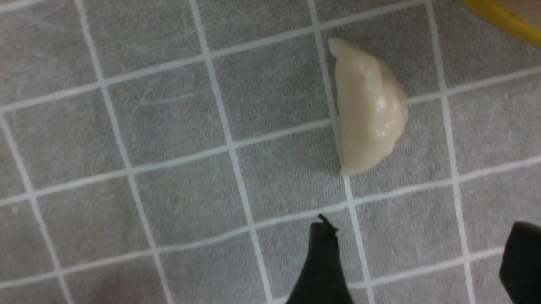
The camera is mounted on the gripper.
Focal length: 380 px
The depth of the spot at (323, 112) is 16.6 centimeters.
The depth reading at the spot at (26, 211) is 17.4 centimeters.
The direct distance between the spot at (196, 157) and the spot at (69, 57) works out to 6.7 centimeters.
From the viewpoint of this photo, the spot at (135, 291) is 18.1 centimeters away.
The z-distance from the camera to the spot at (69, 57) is 16.1 centimeters.
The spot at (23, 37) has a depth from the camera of 15.9 centimeters.
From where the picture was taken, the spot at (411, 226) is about 17.8 centimeters away.
